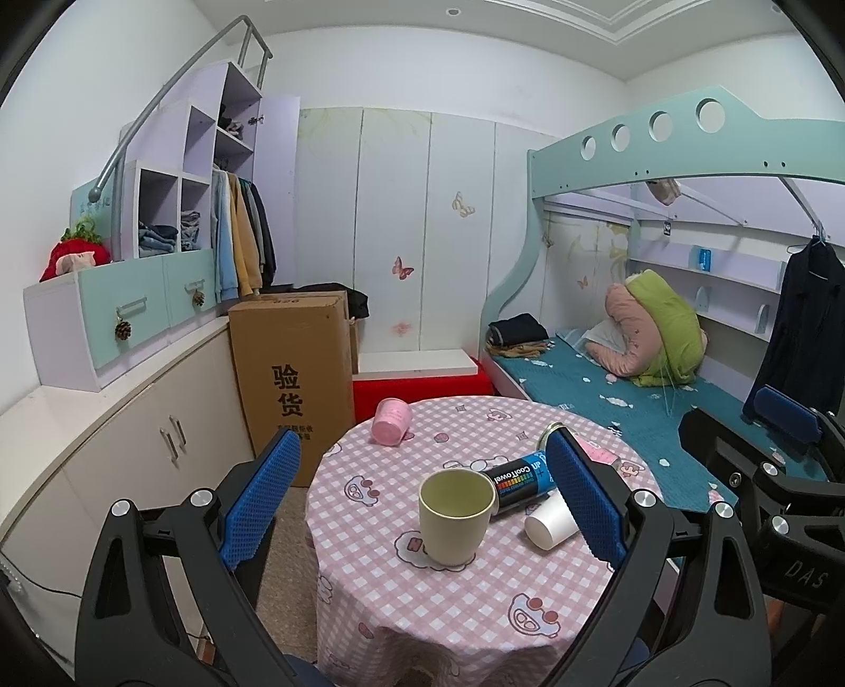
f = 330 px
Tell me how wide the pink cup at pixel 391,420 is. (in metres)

0.064 metres

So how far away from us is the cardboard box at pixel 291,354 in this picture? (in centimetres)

112.9 centimetres

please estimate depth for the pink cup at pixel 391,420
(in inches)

21.3 inches

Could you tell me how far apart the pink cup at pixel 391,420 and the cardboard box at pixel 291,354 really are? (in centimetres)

73.4 centimetres

